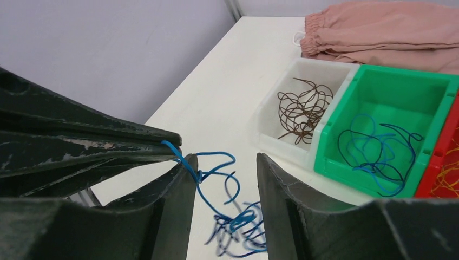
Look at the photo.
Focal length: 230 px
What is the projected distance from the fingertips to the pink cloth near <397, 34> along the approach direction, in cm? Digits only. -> 29.1
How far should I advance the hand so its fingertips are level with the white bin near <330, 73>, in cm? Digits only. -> 25.6
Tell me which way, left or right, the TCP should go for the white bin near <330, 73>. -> right
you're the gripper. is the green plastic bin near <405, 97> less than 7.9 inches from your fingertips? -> No
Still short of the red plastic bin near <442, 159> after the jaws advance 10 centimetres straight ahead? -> No
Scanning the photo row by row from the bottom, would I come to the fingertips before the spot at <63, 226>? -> No
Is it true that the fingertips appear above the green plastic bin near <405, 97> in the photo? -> No
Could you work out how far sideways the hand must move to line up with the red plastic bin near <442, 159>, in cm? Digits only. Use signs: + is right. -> 23.2
